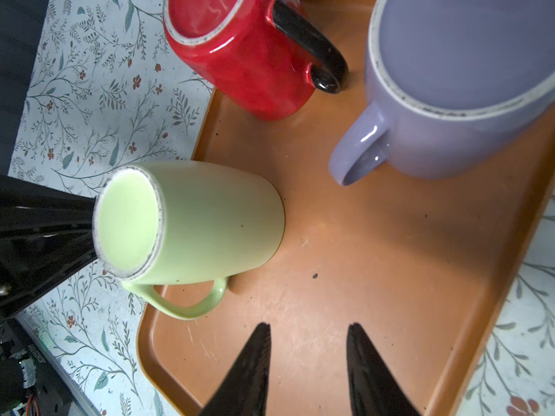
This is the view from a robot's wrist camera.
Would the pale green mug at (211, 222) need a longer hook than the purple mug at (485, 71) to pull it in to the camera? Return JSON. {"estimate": "yes"}
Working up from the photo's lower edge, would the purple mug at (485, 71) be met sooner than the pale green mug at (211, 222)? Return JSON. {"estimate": "no"}
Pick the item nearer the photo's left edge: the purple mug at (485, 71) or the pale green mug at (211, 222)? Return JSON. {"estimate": "the pale green mug"}
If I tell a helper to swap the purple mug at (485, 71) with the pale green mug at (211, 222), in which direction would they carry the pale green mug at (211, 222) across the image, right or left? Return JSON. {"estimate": "right"}
